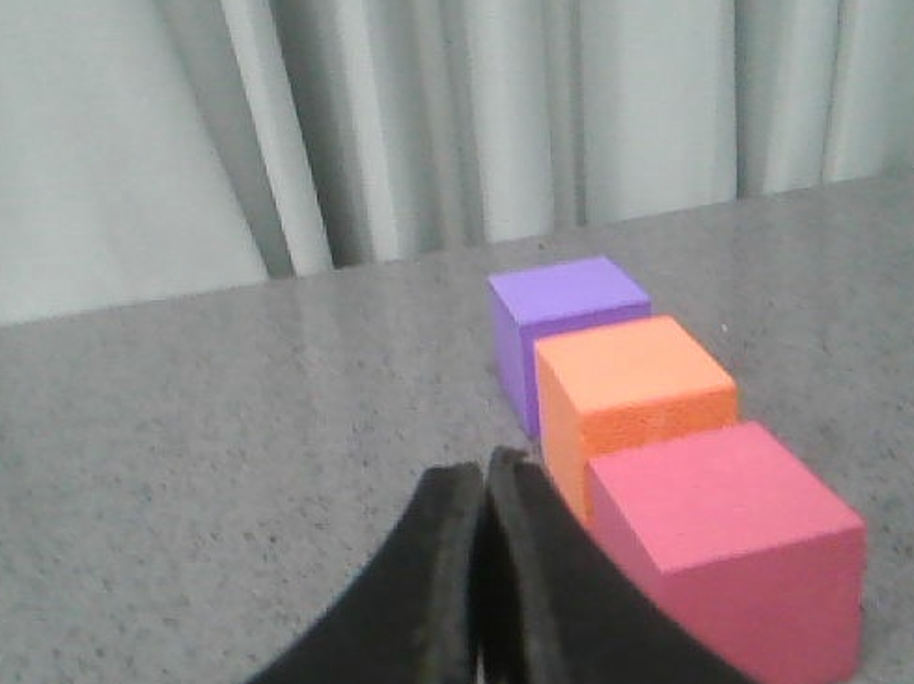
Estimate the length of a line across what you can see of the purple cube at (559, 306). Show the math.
Real span ≈ 7.4 cm
Edge pixels: (500, 370), (605, 258)
Span in the image = √((605 − 500)² + (370 − 258)²) = 154 px
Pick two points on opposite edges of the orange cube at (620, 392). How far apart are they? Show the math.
Real span ≈ 7.6 cm
Edge pixels: (543, 445), (695, 341)
Span in the image = √((695 − 543)² + (445 − 341)²) = 184 px
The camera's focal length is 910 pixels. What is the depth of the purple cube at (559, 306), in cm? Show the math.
Depth = focal length × real span / span in the image = 910 × 7.4 / 154 = 43.7 cm
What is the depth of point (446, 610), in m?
0.08
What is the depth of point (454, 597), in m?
0.09
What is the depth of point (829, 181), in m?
0.70
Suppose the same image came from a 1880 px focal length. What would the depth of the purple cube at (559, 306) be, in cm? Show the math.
Depth = focal length × real span / span in the image = 1880 × 7.4 / 154 = 90.3 cm
